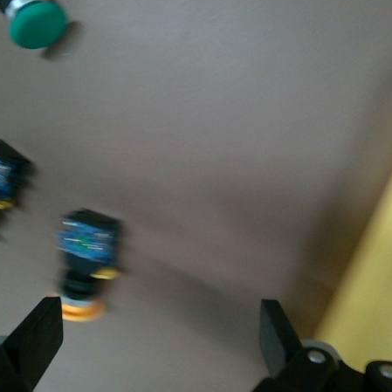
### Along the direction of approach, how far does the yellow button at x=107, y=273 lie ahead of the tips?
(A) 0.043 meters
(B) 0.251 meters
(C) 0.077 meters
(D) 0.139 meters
C

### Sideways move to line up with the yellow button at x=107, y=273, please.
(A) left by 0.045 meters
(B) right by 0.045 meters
A

